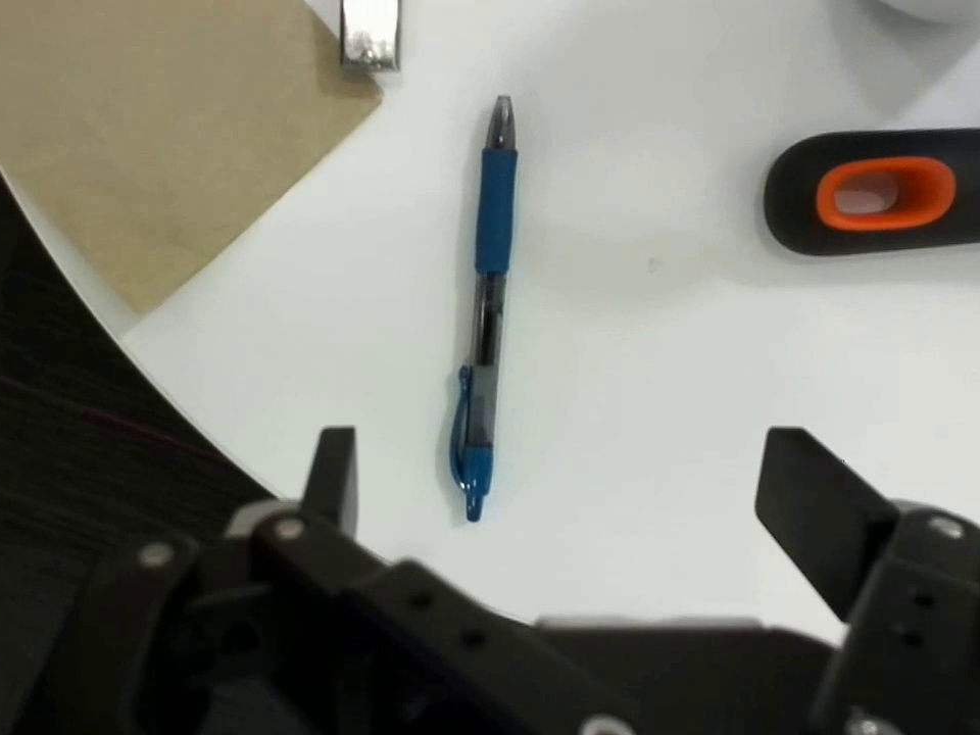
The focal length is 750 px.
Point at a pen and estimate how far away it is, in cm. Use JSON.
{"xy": [475, 411], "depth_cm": 25.5}
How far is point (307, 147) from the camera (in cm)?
23.8
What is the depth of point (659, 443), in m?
0.268
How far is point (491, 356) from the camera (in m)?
0.250
